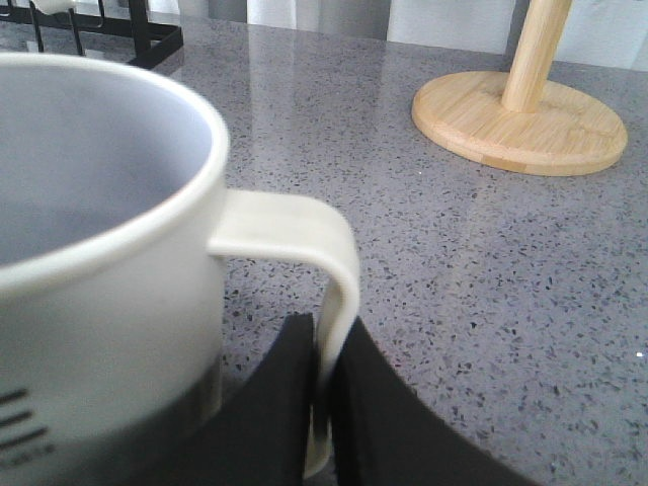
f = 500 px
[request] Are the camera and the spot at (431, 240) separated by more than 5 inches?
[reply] Yes
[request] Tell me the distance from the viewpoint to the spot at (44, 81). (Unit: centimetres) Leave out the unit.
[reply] 10.0
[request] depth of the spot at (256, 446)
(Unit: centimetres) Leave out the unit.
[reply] 6.5
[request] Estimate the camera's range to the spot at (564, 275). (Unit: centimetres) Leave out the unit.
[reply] 21.1
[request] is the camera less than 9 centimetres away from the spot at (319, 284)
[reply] No
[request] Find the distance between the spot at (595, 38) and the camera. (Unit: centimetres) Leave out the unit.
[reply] 42.9
